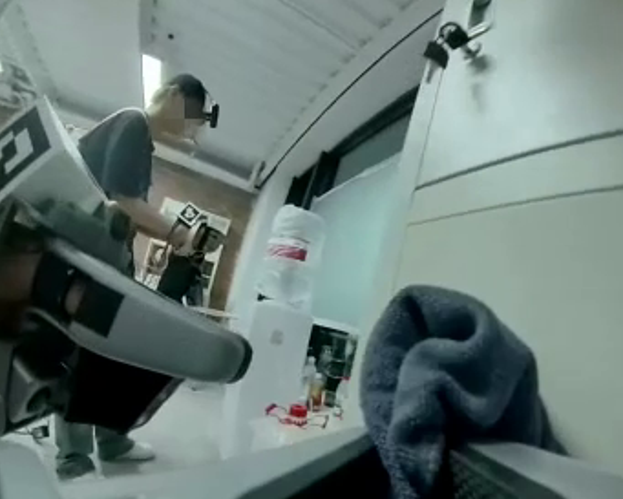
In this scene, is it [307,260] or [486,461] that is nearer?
[486,461]

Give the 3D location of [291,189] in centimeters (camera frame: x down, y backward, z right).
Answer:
(-87.2, -417.2, -30.5)

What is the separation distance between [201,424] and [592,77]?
7.227ft

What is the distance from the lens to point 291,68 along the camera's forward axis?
2595mm

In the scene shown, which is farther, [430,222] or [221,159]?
[221,159]

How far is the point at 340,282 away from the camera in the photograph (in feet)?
6.526

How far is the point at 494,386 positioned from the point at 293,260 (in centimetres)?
126.8

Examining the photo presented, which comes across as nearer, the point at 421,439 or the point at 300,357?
the point at 421,439

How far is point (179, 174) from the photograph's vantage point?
4.491 meters

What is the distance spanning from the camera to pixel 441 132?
19.3 cm

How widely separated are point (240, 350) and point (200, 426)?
1.994 meters

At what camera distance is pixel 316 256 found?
54.72 inches

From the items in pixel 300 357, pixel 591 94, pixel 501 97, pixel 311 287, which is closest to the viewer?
pixel 591 94

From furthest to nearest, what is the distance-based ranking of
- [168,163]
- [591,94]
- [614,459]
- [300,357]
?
[168,163] → [300,357] → [591,94] → [614,459]

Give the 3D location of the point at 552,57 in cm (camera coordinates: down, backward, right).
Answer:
(-13.1, -11.4, 13.6)

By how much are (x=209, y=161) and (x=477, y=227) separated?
4.973 metres

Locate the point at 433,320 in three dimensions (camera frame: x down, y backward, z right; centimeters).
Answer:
(2.5, -8.8, 4.2)

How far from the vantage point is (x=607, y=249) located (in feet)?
0.215

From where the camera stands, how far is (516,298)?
0.098 meters

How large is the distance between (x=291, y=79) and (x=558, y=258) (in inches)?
125.34

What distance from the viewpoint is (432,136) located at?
0.203 meters

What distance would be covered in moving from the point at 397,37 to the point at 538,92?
211.9 cm

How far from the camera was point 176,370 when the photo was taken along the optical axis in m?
0.118
